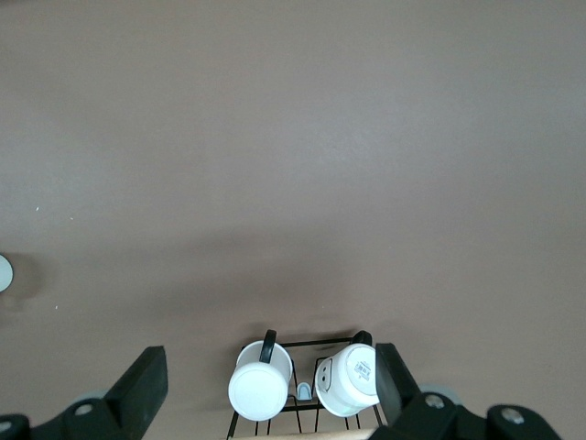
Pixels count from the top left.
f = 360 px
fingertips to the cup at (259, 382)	Left by 0.038 m; down by 0.213 m; forward by 0.326 m.
